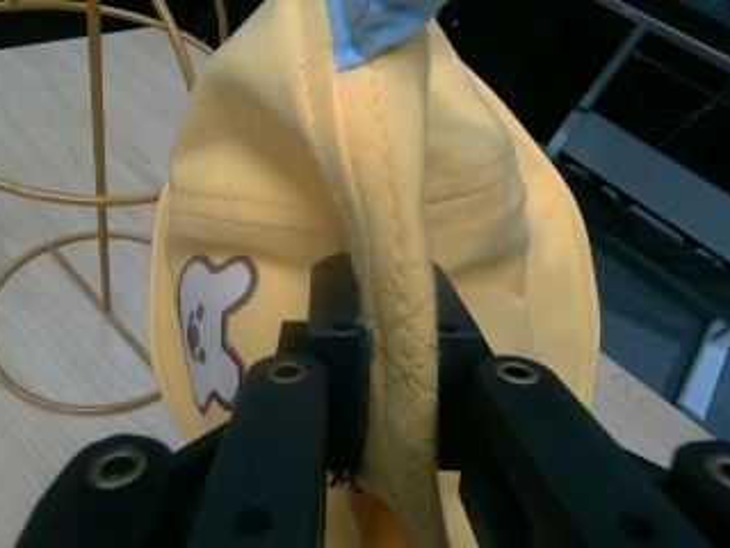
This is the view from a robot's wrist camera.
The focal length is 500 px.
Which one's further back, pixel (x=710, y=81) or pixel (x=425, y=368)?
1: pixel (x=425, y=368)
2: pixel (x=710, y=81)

2: pixel (x=710, y=81)

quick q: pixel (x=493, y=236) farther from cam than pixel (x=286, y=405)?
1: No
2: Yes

2: Yes

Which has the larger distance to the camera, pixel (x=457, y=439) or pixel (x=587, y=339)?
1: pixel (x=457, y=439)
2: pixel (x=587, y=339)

2: pixel (x=587, y=339)

